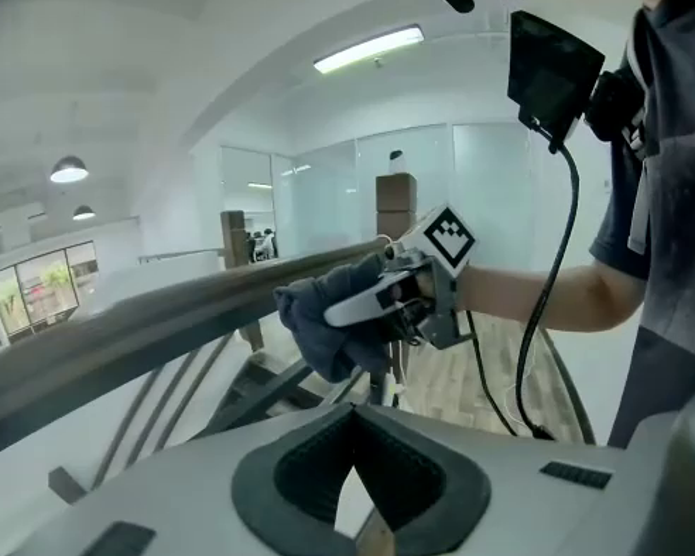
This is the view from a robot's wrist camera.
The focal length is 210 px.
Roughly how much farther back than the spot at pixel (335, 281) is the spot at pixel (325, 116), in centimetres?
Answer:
approx. 244 centimetres
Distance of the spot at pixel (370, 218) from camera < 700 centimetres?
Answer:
yes
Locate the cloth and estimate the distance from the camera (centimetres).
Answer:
(311, 304), 22 centimetres
